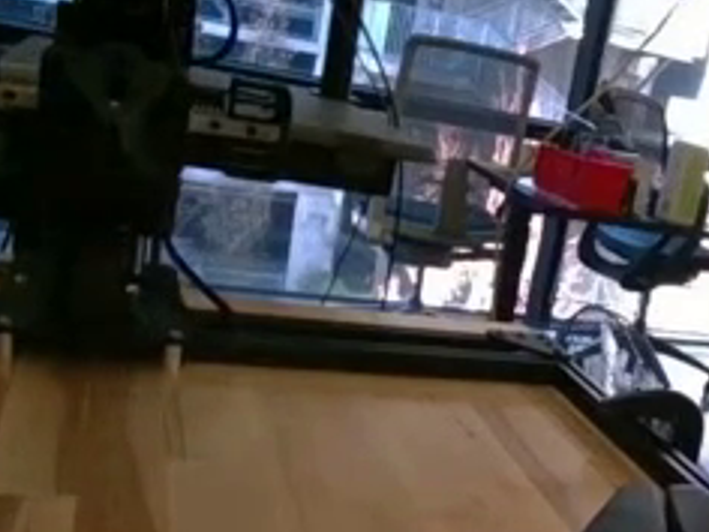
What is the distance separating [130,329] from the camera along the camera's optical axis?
74.5 centimetres

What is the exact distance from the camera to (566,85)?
12.512ft

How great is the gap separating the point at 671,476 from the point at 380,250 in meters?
2.861

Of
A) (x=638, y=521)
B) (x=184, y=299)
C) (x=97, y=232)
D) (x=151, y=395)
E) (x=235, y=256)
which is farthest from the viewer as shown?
(x=235, y=256)

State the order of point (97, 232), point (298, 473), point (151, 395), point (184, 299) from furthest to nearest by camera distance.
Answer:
1. point (184, 299)
2. point (97, 232)
3. point (151, 395)
4. point (298, 473)

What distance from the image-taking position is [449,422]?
707 mm

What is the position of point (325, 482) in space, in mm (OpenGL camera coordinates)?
(-15, -128, -584)

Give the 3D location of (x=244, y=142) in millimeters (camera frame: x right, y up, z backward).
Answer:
(-59, 69, -596)

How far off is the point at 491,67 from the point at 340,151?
241.1 cm

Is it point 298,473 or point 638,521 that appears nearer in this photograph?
point 638,521

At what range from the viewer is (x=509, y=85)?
344.8 cm

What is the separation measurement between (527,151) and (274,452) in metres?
2.604

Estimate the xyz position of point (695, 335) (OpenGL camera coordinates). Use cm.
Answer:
(150.7, -29.9, -413.2)

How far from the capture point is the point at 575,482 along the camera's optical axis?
63.2cm

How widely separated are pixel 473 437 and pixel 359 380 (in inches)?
4.75

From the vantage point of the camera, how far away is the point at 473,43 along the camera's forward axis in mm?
3388

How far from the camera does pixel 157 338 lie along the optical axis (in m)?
0.740

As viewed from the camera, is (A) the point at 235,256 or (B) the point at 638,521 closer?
(B) the point at 638,521

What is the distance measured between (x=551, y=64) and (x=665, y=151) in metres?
1.238

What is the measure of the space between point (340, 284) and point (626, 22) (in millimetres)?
1555

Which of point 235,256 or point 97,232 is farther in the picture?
point 235,256

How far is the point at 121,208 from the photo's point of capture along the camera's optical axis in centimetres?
73.4

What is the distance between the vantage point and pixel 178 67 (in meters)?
0.570
